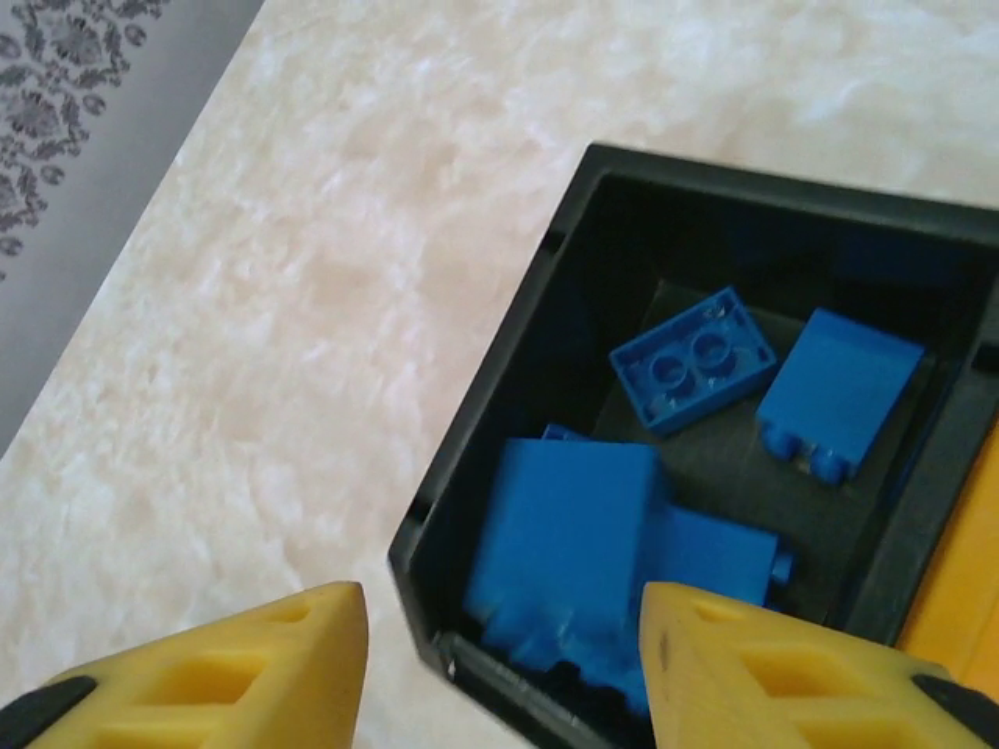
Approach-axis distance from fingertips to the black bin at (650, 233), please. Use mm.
The forward offset of the black bin at (650, 233) from the gripper's fingertips along the approach axis is 140 mm.
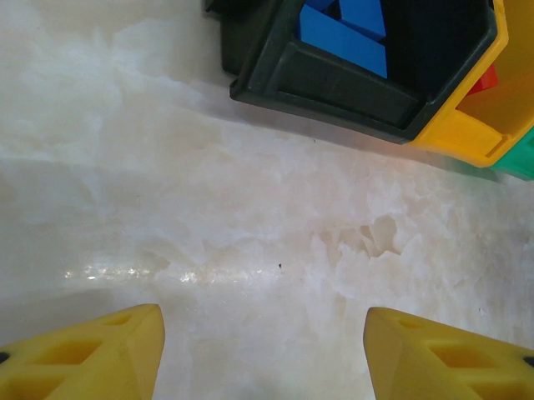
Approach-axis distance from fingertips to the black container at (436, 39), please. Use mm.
The forward offset of the black container at (436, 39) from the gripper's fingertips along the approach axis is 126 mm.
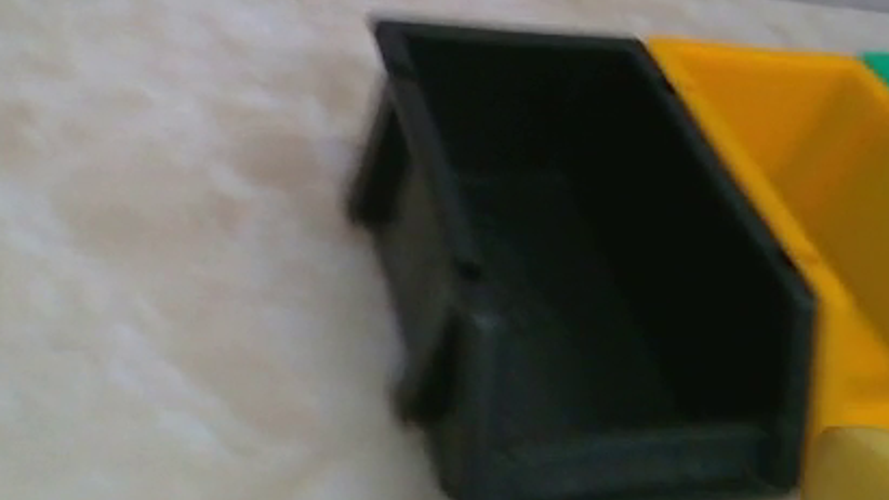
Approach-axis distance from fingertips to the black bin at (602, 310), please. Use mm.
The forward offset of the black bin at (602, 310) from the gripper's fingertips along the approach axis is 214 mm.
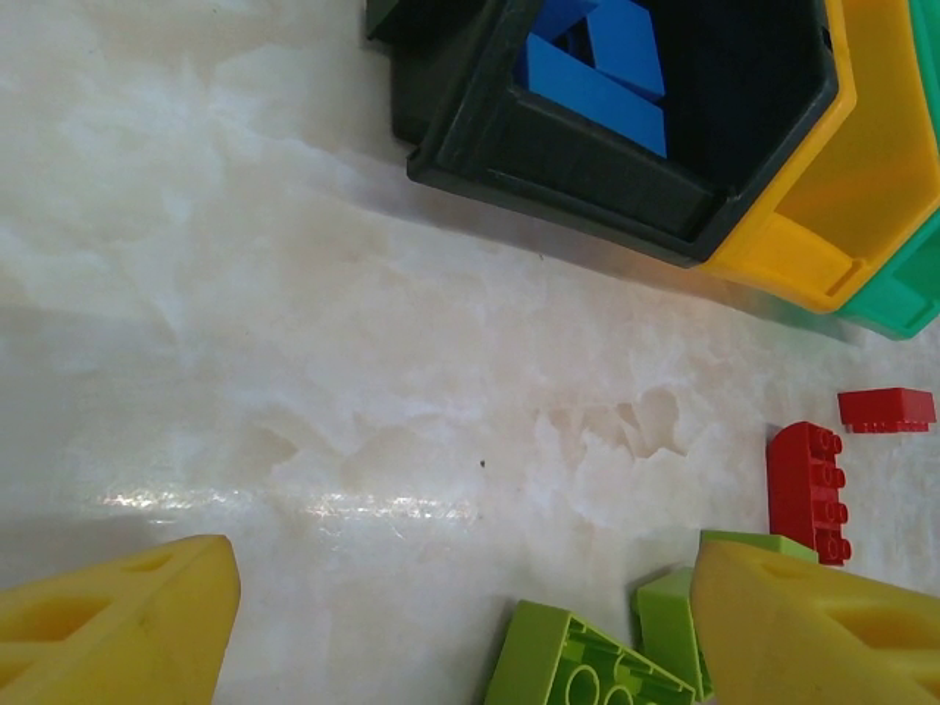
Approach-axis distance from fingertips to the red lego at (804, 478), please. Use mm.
The forward offset of the red lego at (804, 478) from the gripper's fingertips along the approach axis is 142 mm.
